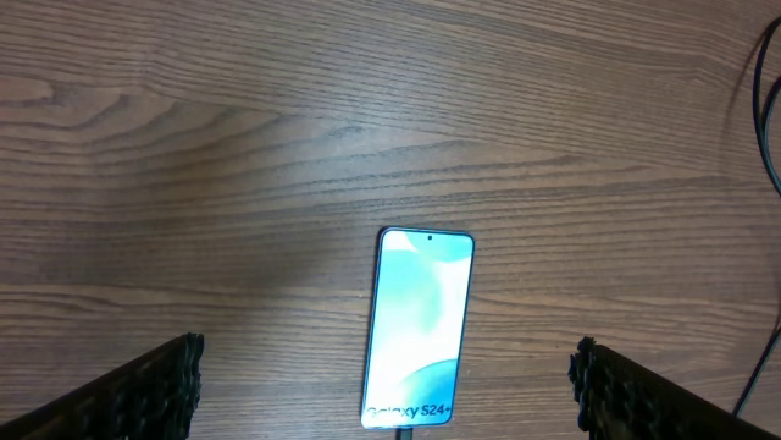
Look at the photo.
forward TCP travel left to the phone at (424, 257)	7.3 inches
the phone lateral displacement from the fingertips	1.0 inches to the right
